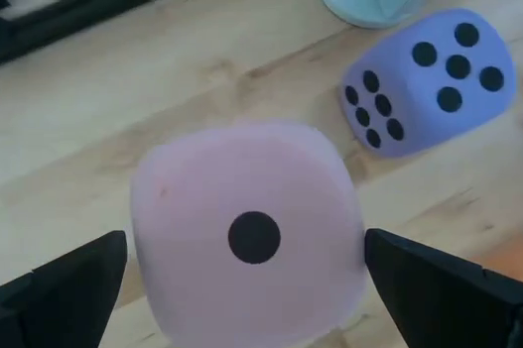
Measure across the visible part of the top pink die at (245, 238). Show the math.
True size ≈ 7.5 cm
Endpoints: (138, 254), (361, 221)
Apparent size = √((361 - 138)² + (254 - 221)²) = 225 px
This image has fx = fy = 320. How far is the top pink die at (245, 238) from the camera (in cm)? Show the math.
Depth = focal length × true size / apparent size = 320 × 7.5 / 225 = 10.7 cm
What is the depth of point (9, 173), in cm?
26.0
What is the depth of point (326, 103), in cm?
28.0
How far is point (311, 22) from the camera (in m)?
0.287
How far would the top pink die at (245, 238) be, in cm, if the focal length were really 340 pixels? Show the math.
Depth = focal length × true size / apparent size = 340 × 7.5 / 225 = 11.3 cm
